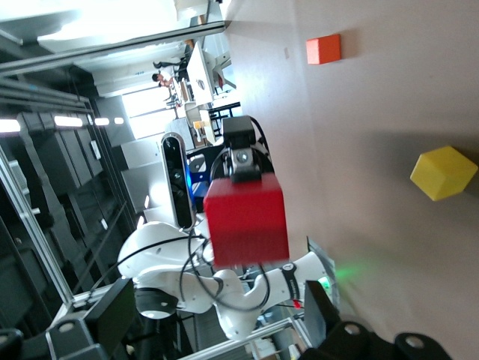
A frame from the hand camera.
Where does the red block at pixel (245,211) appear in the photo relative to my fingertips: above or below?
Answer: above
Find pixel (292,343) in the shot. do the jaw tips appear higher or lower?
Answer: higher
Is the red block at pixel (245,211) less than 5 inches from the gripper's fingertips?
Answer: yes
